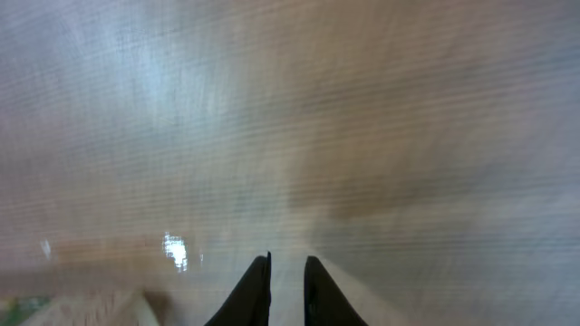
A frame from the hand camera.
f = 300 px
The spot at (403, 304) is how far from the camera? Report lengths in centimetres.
11.7 centimetres.

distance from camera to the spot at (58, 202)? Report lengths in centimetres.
13.6 centimetres.

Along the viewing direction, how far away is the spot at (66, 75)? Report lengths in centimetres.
11.3 centimetres.

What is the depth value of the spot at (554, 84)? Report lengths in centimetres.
8.3 centimetres.

